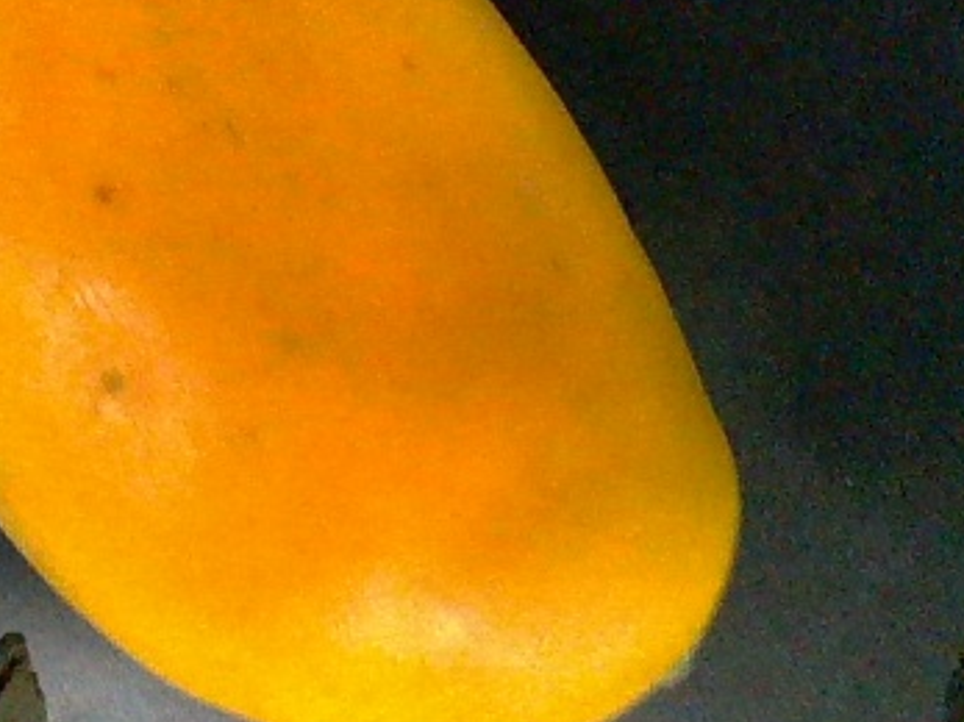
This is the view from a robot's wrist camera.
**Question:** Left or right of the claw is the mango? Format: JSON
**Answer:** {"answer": "left"}

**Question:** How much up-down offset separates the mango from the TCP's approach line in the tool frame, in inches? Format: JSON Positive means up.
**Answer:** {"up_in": 1.6}

